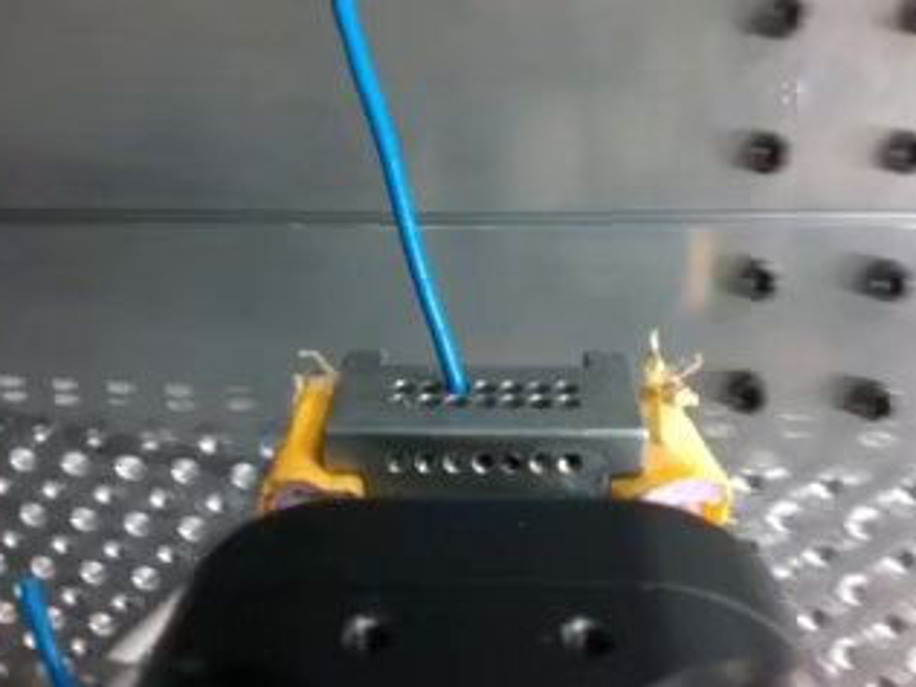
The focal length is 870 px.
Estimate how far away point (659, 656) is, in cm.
7.0
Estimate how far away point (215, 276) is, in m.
0.254
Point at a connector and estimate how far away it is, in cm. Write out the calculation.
Pixel: (479, 415)
Endpoints: (329, 423), (642, 423)
Apparent size = 642 - 329 = 313 px
Real size ≈ 4.3 cm
Depth = focal length * real size / apparent size = 870 * 4.3 / 313 = 12.0 cm
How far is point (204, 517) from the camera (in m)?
0.279
